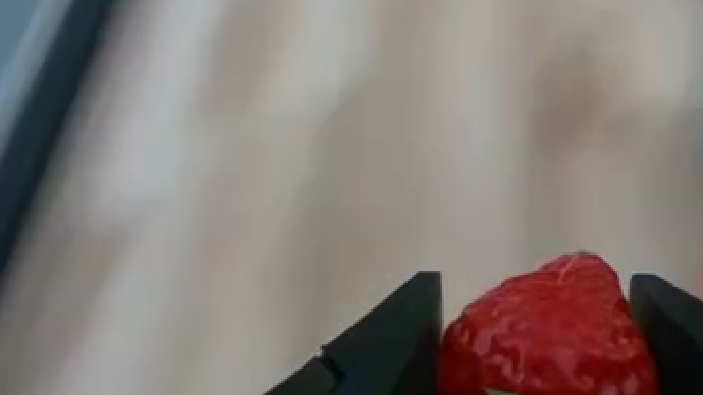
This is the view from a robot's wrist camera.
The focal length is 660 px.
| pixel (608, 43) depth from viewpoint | 12.9 inches. |
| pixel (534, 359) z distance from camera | 3.2 inches. |
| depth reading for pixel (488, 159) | 12.1 inches. |
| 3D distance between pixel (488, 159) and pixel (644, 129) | 3.1 inches. |
